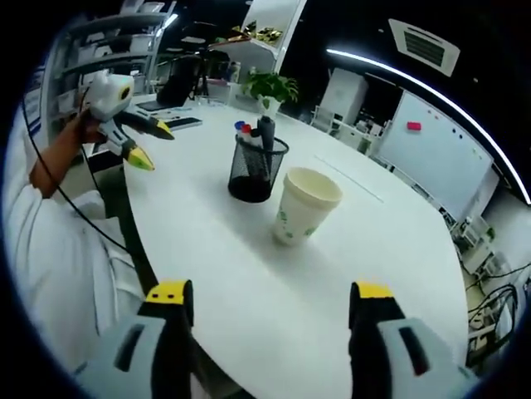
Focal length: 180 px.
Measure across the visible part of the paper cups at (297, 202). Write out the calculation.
Physical span ≈ 6.2 cm
Edges: (283, 189), (320, 224)
Apparent span = √((320 - 283)² + (224 - 189)²) = 51 px
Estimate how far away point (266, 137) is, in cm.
23.2
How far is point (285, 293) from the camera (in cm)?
18.1
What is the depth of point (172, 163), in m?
0.325
